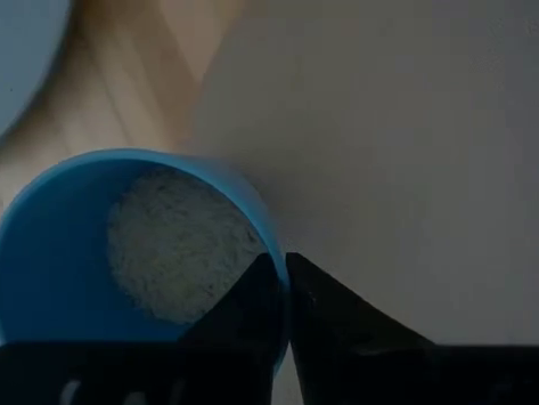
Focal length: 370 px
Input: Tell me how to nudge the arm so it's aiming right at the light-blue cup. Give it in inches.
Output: 2.8 inches to the left, then 0.5 inches down.
